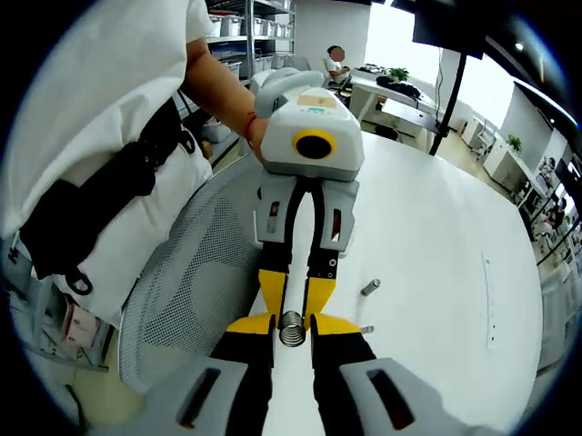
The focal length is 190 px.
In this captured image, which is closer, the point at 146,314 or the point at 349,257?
the point at 146,314

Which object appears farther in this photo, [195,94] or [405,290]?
[405,290]

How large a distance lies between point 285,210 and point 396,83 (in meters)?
2.380

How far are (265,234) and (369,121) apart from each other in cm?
310.9

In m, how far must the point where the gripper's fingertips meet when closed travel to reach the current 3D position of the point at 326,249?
0.052

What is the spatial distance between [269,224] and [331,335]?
0.096 m

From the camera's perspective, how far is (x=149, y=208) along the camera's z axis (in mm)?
148

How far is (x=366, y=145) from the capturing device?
611 millimetres

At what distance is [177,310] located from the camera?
0.710 feet

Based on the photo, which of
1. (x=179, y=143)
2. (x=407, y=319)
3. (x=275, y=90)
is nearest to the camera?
(x=275, y=90)

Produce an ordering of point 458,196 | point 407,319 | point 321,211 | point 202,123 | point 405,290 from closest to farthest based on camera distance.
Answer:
point 321,211 → point 407,319 → point 405,290 → point 458,196 → point 202,123

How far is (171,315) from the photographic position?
0.204 m

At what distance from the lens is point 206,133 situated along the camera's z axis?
1.563 metres

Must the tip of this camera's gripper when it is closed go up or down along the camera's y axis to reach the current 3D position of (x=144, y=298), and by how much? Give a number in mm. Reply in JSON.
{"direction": "down", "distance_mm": 29}

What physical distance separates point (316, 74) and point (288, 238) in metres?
0.136

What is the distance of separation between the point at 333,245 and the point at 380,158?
551 mm

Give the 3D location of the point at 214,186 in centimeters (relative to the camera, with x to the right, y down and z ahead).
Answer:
(-12.7, -6.2, 28.3)

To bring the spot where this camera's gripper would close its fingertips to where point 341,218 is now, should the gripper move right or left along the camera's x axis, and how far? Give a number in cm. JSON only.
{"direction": "right", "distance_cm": 3.3}

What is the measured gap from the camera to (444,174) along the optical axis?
0.554m

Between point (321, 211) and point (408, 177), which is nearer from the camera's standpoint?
point (321, 211)

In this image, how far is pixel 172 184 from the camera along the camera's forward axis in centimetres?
17.8

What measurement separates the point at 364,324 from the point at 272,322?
0.253 m

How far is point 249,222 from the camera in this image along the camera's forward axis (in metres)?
0.347

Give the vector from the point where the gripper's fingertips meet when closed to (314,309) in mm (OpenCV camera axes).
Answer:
(11, 1, 8)

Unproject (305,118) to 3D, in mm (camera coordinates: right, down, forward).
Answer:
(6, -63, 101)

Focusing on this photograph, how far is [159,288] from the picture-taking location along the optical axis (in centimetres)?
19.9

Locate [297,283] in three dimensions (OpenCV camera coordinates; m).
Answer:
(0.006, 0.102, 0.326)
